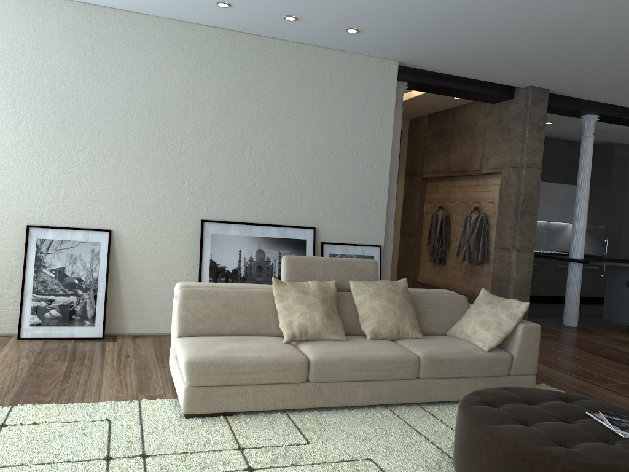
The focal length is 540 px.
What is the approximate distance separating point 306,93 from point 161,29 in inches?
59.3

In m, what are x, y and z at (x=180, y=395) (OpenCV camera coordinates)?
(-0.80, 0.96, 3.27)

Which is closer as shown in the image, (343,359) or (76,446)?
(76,446)

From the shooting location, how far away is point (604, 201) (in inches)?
396

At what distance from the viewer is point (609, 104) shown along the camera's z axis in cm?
730

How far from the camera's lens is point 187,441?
2886mm

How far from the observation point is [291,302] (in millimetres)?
3825

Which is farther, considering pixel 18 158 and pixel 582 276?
pixel 582 276

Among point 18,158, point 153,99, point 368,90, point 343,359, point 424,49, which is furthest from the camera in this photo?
point 368,90

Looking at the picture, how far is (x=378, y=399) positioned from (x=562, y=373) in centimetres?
230

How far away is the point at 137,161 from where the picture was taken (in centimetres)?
509

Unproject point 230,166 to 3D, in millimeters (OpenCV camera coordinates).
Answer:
(-828, -682, 5378)

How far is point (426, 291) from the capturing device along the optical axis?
4596mm

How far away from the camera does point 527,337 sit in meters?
3.97

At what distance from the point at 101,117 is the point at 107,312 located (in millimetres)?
1795

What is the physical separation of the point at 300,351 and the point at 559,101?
5.33 meters

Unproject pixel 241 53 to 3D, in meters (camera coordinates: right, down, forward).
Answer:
(-0.72, -1.79, 5.35)

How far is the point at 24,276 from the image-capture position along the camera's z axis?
475cm

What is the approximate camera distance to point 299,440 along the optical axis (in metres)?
3.01

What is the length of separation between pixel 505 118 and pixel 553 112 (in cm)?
98

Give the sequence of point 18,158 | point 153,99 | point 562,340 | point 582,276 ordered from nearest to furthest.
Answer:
point 18,158 → point 153,99 → point 562,340 → point 582,276

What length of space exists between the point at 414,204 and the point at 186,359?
6.35 meters

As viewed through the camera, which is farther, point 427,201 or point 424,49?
point 427,201
